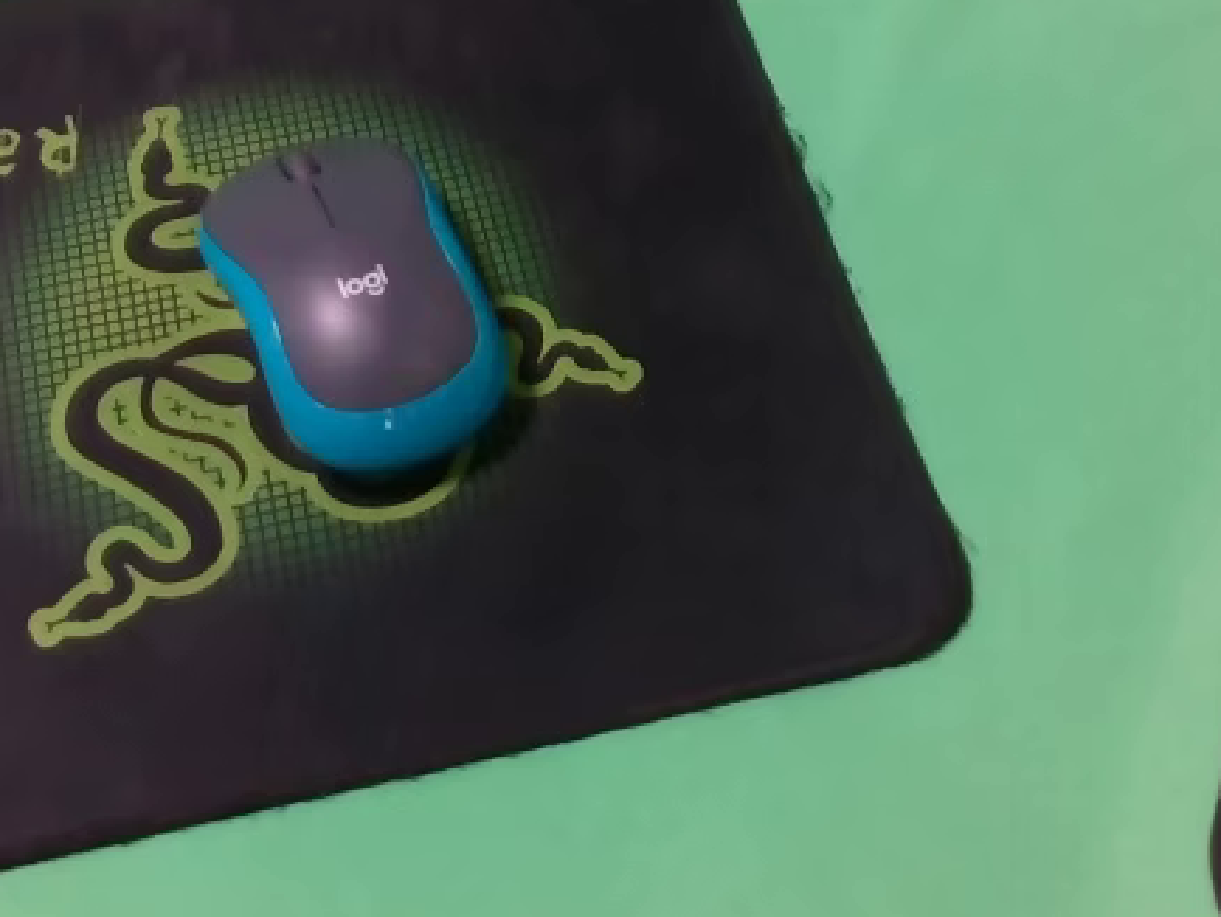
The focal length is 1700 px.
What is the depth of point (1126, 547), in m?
0.36
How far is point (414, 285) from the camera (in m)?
0.37
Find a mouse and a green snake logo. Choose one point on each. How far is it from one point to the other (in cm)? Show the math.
Mouse: pixel (347, 271), depth ≈ 36.7 cm
Green snake logo: pixel (164, 420), depth ≈ 39.2 cm
Gap in the image plane ≈ 5.4 cm
Depth gap = 39.2 - 36.7 = 2.5 cm
Distance = √(gap in the image plane² + depth gap²) = √(5.4² + 2.5²) = 6.0 cm
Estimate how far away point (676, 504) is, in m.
0.37
